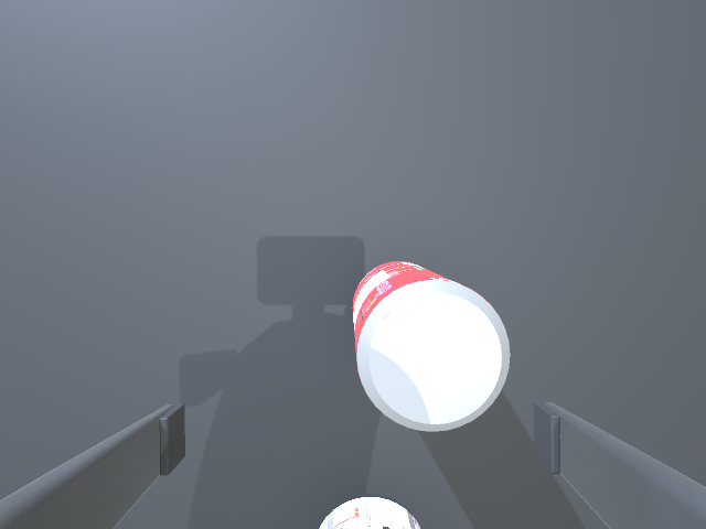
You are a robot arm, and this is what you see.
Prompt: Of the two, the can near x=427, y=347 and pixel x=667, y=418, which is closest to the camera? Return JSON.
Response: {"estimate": "can near x=427, y=347"}

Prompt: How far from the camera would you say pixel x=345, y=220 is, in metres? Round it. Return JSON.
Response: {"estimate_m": 0.31}

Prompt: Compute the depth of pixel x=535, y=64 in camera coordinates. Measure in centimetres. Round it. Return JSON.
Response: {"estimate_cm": 31}

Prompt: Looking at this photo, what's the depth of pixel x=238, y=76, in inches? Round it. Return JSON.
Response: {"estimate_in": 12}

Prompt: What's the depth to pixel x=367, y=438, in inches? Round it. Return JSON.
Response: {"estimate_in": 13}

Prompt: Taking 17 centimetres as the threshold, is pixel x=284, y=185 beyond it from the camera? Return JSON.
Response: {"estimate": true}

